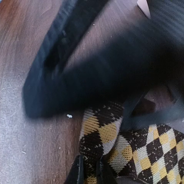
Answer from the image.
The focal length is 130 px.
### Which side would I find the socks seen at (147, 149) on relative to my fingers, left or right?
right

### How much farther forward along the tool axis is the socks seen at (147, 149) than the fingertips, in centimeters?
1.9 cm

